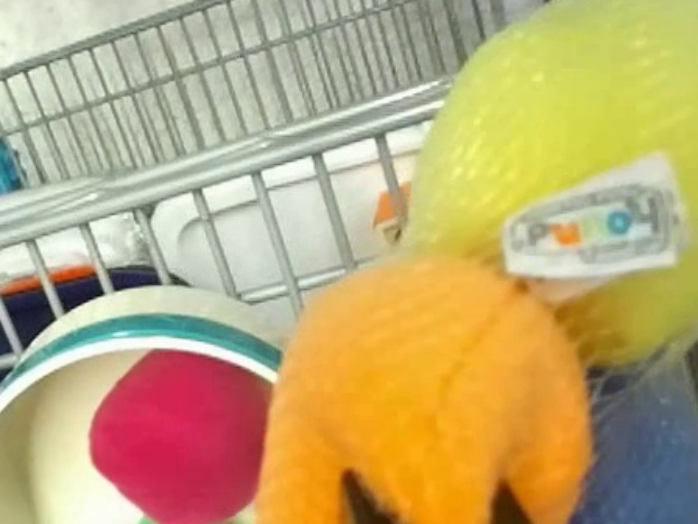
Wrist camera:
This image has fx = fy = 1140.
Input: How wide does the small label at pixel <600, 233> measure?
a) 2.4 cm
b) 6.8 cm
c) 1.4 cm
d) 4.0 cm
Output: c
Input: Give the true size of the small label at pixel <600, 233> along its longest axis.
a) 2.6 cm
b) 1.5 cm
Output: a
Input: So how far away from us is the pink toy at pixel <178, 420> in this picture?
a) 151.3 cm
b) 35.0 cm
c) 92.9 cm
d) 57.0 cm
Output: b
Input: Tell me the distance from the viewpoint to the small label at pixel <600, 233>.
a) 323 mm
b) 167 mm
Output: b
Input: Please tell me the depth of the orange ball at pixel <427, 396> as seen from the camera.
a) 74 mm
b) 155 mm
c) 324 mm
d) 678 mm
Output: b
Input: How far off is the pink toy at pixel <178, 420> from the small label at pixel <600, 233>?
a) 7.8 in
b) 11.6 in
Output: a
